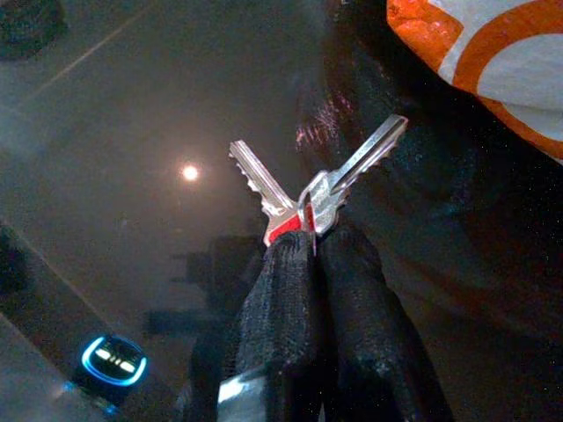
which one closer to camera, point (328,255) or point (491,52)?
Point (328,255).

How much distance separates the camera from point (329,284)? Roughly is fine.
7 cm.

Depth reading at the keys @ (310,195)? Roughly is fine.
11 cm.

For this image, is the camera closer to point (364,249) or not, when compared with point (245,338)?
No.

